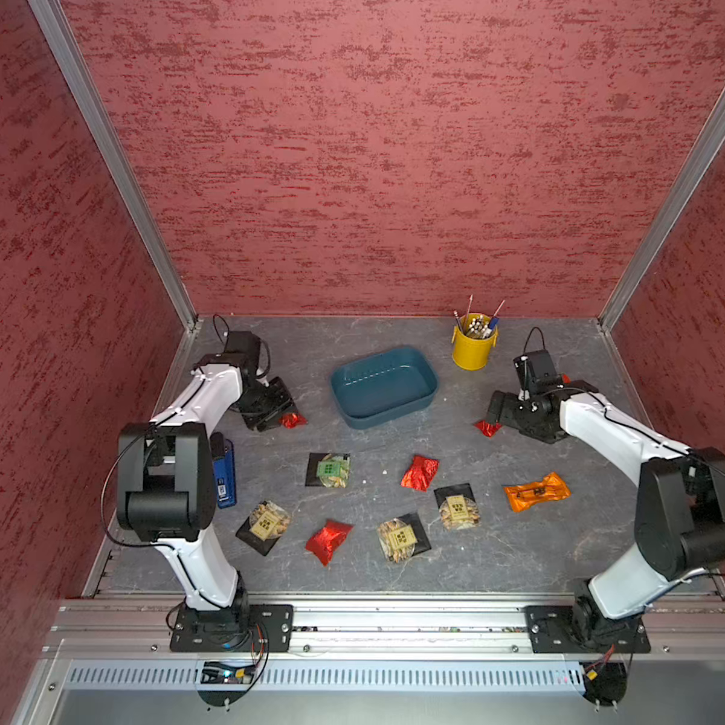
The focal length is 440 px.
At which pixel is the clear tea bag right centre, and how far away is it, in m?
(458, 509), 0.889 m
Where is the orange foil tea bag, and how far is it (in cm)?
(551, 487), 90.3 cm
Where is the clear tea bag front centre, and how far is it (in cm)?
(397, 540), 85.0 cm
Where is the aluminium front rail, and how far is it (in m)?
(716, 628), 0.776 m
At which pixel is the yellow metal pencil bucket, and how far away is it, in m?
(472, 337), 1.033 m
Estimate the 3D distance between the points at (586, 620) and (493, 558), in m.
0.196
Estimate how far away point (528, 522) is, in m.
0.876
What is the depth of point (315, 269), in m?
1.151
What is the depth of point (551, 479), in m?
0.915
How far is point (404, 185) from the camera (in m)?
0.946
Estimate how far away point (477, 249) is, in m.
1.087
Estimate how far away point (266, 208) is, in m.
1.000
